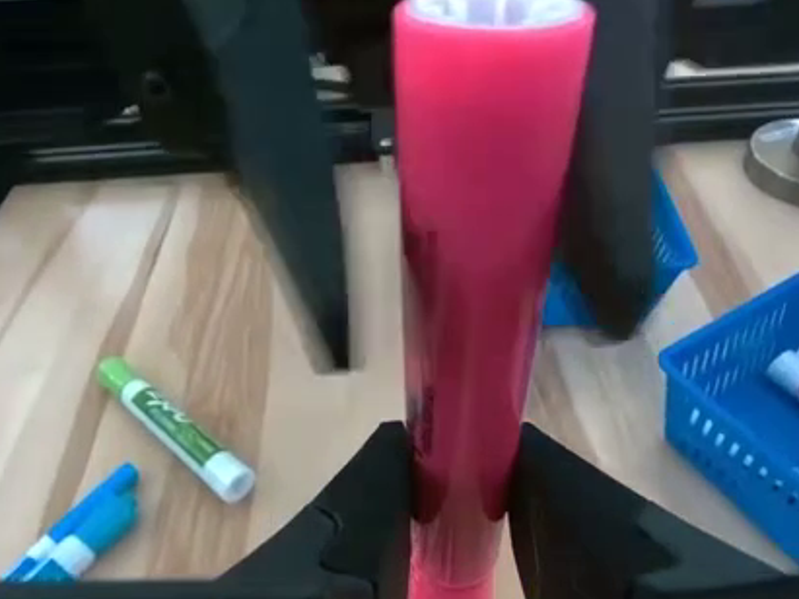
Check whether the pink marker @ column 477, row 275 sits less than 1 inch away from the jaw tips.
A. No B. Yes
A
